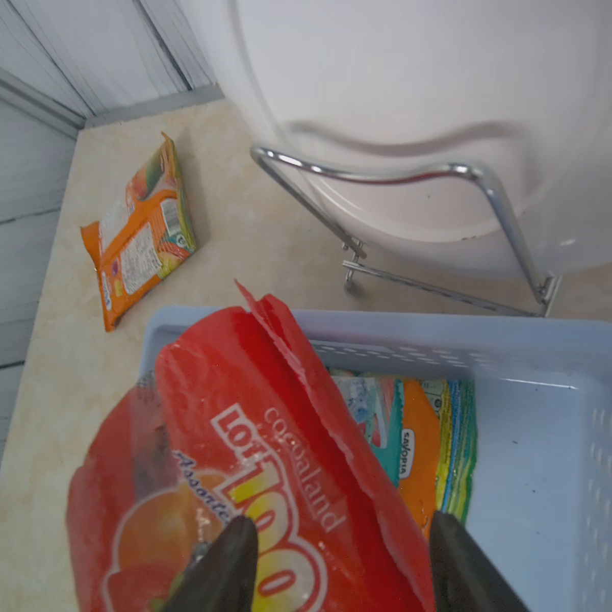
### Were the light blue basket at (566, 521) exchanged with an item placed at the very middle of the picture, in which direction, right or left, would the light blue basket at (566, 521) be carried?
left

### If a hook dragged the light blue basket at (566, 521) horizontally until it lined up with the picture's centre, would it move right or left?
left

